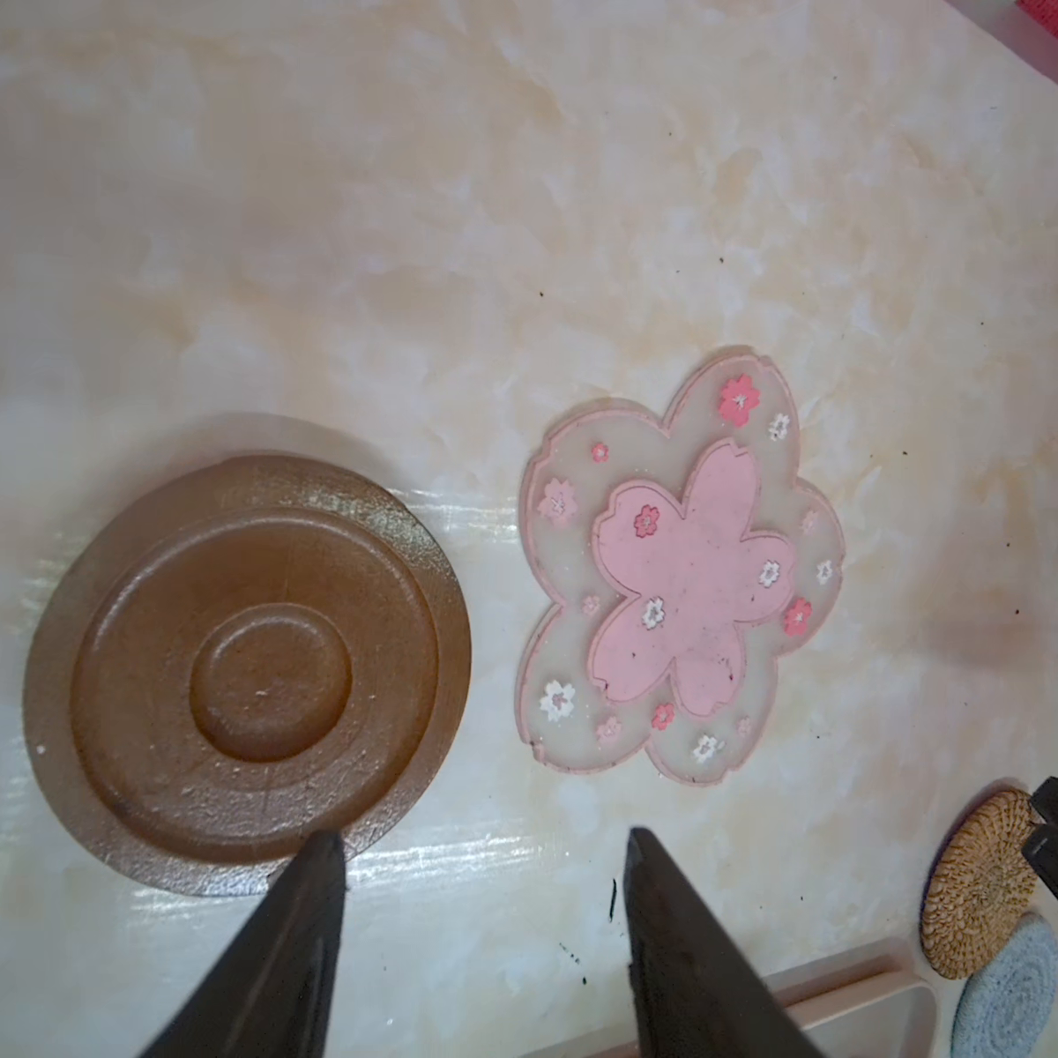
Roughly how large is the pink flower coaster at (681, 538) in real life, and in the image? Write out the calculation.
Physical size ≈ 14.1 cm
Edge pixels: (677, 780), (684, 385)
Apparent size = sqrt((684 - 677)^2 + (780 - 385)^2) = 395 px
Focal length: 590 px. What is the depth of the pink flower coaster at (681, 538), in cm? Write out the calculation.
Distance = focal length * physical size / apparent size = 590 * 14.1 / 395 = 21.1 cm
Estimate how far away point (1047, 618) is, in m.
0.330
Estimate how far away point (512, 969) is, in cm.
21.5
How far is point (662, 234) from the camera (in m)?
0.193
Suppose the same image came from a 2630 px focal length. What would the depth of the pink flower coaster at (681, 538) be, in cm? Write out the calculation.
Distance = focal length * physical size / apparent size = 2630 * 14.1 / 395 = 93.9 cm
